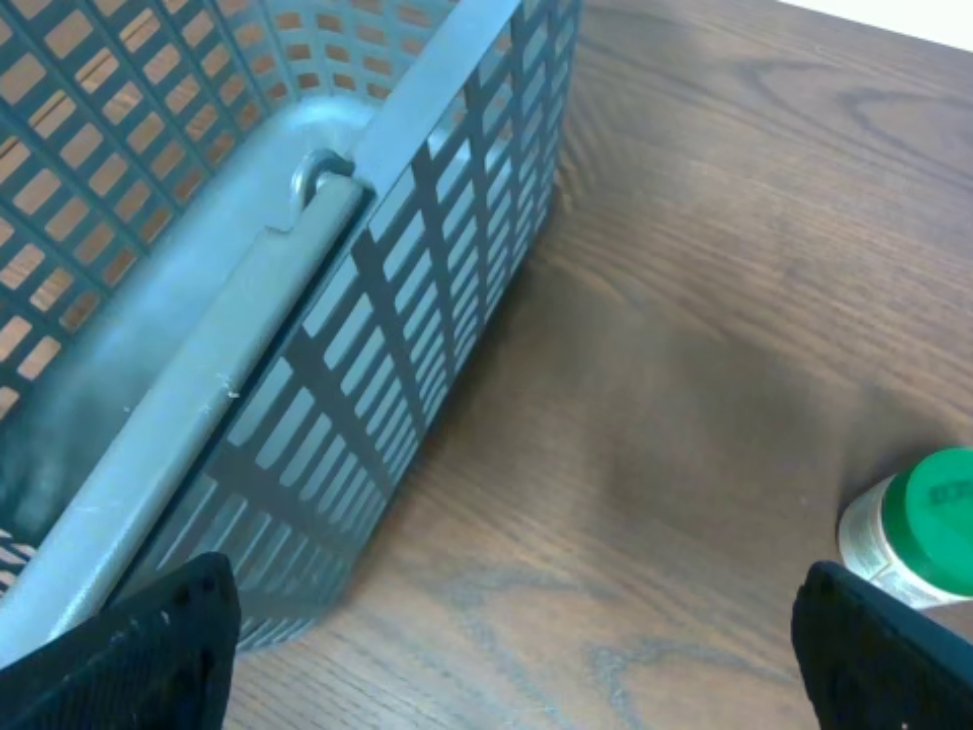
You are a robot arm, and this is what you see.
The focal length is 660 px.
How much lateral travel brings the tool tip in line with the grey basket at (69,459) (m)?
Left 0.272m
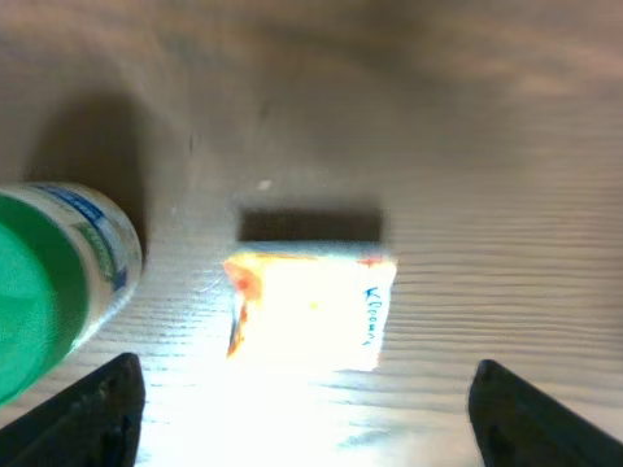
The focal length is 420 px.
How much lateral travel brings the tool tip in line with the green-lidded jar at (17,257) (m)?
Left 0.079m
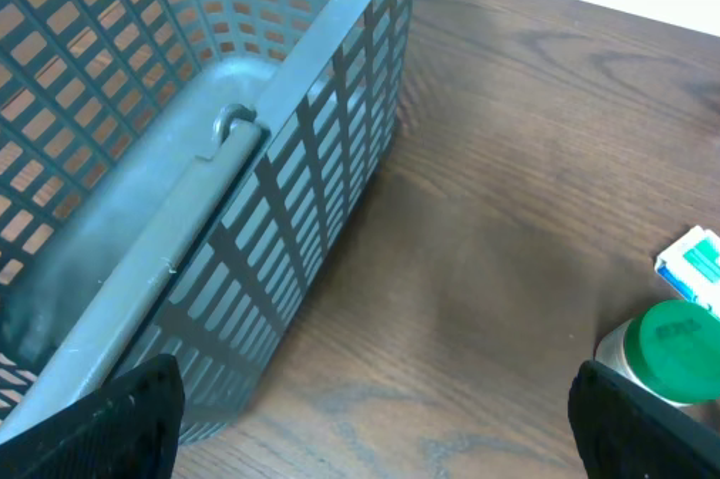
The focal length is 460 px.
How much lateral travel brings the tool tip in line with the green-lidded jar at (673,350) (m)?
Right 0.196m
